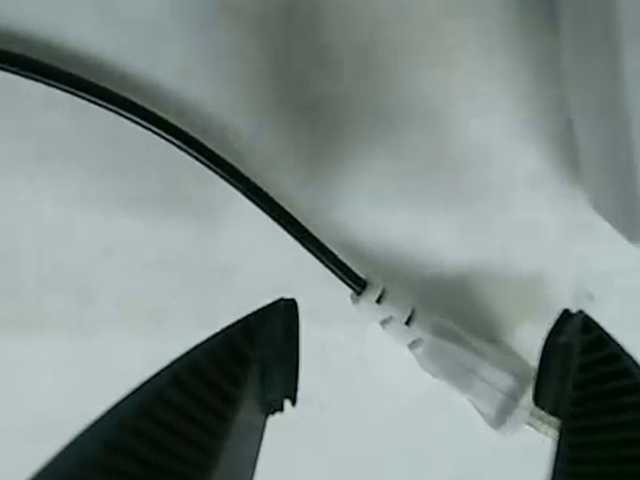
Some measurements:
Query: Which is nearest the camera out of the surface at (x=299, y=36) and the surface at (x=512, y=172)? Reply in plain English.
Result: The closer one is the surface at (x=299, y=36).
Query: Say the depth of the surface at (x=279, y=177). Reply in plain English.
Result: Around 133 mm.
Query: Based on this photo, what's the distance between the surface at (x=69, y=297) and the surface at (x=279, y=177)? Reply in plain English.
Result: I get 48 mm.
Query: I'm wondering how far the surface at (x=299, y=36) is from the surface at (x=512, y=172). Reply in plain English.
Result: Approximately 52 mm.
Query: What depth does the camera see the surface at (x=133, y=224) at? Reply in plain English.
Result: Its depth is about 133 mm.
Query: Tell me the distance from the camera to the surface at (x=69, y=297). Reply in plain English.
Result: Looks like 140 mm.
